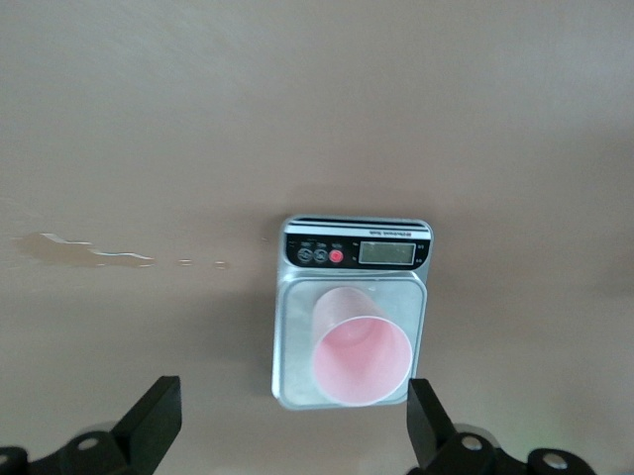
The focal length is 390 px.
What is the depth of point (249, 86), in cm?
31.8
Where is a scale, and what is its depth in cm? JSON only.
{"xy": [351, 272], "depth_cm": 35.0}
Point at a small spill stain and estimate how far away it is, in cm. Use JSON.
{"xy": [45, 246], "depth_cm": 33.4}
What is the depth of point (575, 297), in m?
0.436
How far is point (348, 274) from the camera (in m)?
0.350
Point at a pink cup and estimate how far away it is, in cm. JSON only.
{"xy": [362, 355], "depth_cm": 36.4}
